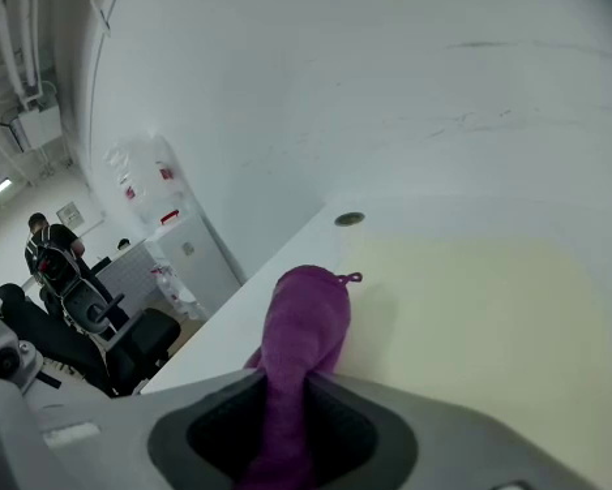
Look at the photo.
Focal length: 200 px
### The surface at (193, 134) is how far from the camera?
697 mm

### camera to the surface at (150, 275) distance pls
1946 mm

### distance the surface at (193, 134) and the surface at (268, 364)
913 mm

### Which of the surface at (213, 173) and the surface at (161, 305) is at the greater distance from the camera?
the surface at (161, 305)

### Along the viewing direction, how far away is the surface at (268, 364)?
92 mm

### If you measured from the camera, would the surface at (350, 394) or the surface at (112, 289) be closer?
the surface at (350, 394)

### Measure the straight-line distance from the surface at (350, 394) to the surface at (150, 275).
2689 mm

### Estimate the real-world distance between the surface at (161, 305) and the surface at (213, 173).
2062 mm

